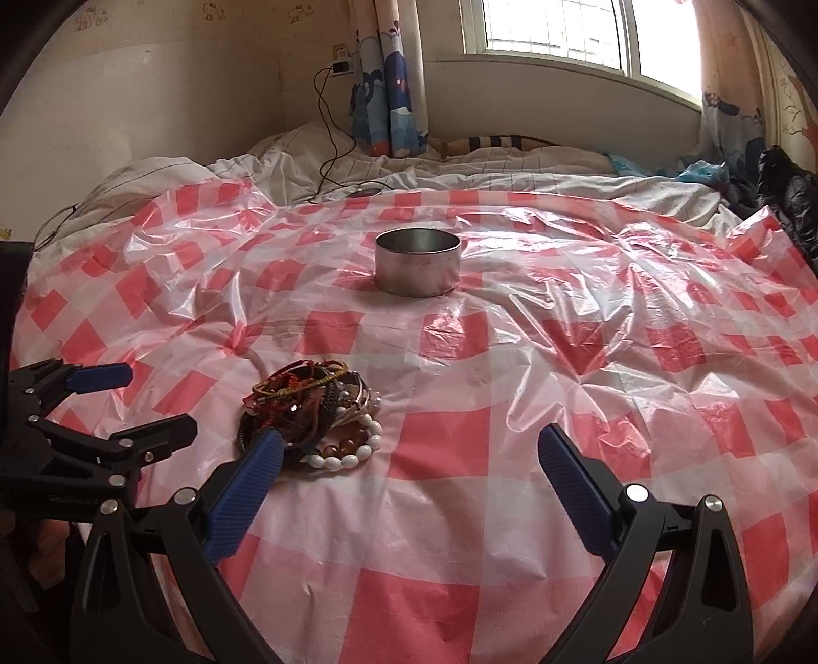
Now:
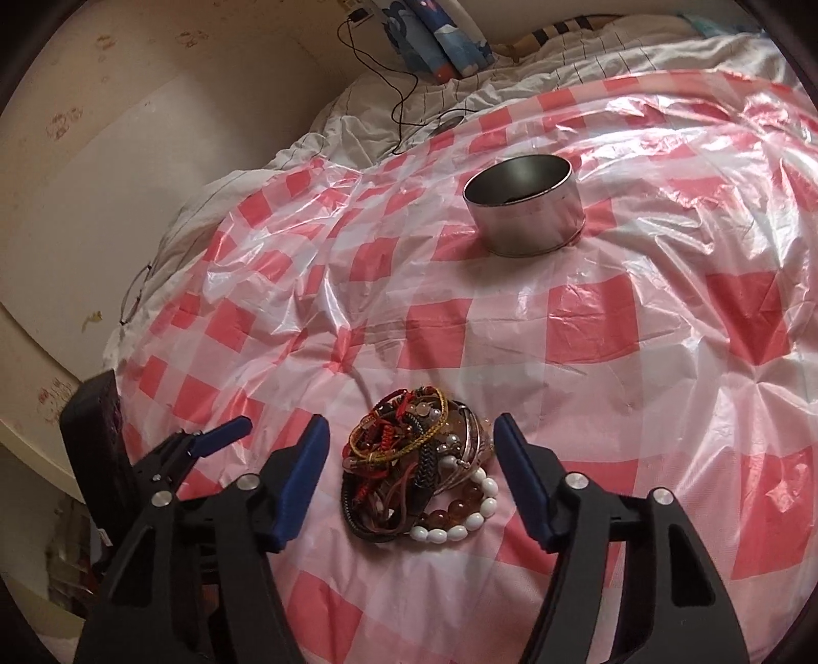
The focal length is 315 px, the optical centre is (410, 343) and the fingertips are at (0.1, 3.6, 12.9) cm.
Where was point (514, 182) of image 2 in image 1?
[414, 242]
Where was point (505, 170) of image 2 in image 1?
[409, 234]
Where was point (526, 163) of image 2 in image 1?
[426, 233]
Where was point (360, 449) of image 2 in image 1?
[267, 391]
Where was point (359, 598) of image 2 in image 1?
[255, 523]
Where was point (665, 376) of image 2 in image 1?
[506, 364]
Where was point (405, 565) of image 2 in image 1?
[301, 490]
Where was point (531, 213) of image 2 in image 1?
[423, 264]
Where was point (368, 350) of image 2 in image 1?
[266, 338]
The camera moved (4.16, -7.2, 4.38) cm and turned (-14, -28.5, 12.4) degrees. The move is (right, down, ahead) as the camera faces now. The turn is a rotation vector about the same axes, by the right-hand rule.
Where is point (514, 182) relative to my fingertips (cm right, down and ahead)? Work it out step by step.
Same point in image 1: (414, 242)
Lens distortion: too large to triangulate
Depth: about 25.4 cm
Right of the camera: about 9.7 cm
Down from the camera: about -14.9 cm
From the fingertips = (right, down, depth) - fingertips = (9.7, -14.9, 25.4) - (0.1, 3.6, 12.9) = (9.6, -18.5, 12.5) cm
Would closing now pinch that exact spot? no
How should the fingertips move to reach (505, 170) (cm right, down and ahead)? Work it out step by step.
Same point in image 1: (409, 234)
Lens distortion: too large to triangulate
Depth: about 25.6 cm
Right of the camera: about 9.0 cm
Down from the camera: about -16.3 cm
From the fingertips = (right, down, depth) - fingertips = (9.0, -16.3, 25.6) - (0.1, 3.6, 12.9) = (8.9, -19.9, 12.7) cm
Would closing now pinch that exact spot? no
